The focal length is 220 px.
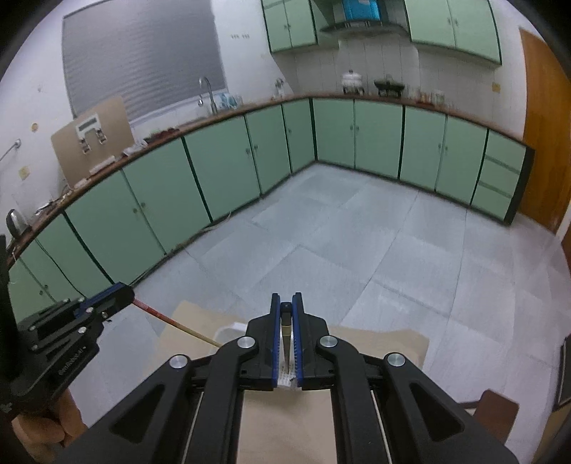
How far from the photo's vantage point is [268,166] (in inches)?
70.80

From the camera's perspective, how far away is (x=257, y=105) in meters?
1.47

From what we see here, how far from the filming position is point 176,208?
52.49 inches

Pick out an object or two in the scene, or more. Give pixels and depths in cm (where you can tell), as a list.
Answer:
- white utensil holder (228, 332): 31.4 cm
- red-tipped chopstick (178, 327)
- dark chopstick (286, 332)

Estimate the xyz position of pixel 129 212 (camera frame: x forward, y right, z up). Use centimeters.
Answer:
(107.8, -95.2, 18.2)

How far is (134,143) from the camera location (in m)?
1.08

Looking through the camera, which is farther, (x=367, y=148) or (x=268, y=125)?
(x=367, y=148)

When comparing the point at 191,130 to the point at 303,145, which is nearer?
the point at 191,130

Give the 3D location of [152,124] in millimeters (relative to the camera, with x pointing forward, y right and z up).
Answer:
(1360, -1095, 977)

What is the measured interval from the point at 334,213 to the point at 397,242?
509mm

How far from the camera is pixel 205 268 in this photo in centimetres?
133.0

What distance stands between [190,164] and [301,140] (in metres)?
1.17

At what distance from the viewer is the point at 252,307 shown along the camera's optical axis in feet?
3.54

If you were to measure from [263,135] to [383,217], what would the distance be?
3.713 ft

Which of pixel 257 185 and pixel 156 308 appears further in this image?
pixel 257 185

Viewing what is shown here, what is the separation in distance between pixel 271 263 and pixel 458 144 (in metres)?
1.70

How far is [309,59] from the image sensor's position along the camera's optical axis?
1963 millimetres

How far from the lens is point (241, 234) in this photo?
1534mm
